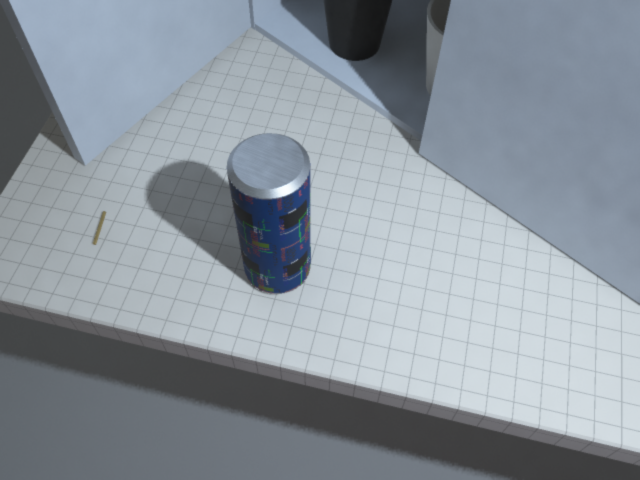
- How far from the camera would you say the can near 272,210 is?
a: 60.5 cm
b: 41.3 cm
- b: 41.3 cm
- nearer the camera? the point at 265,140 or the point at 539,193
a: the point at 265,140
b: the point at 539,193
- a: the point at 265,140
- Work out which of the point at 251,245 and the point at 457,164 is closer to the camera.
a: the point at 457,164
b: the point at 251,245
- b: the point at 251,245
